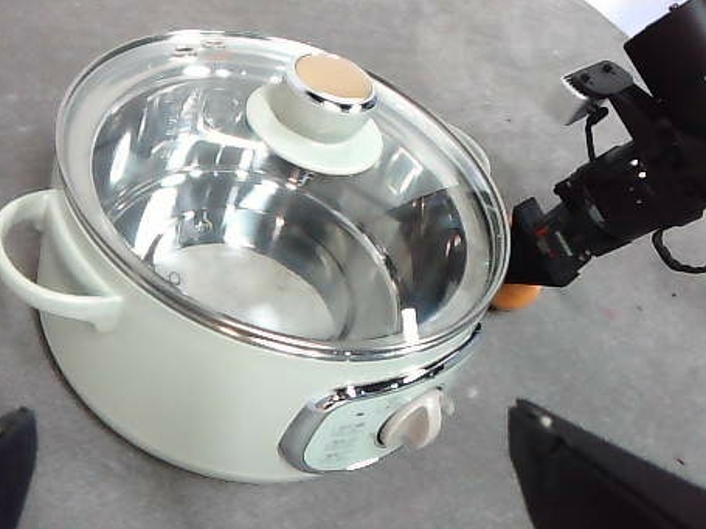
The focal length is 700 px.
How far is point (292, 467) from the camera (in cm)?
35.6
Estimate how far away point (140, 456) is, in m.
0.389
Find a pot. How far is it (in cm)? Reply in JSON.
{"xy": [231, 377], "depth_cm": 30.1}
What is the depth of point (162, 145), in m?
0.421
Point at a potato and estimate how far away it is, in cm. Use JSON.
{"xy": [517, 297], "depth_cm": 53.3}
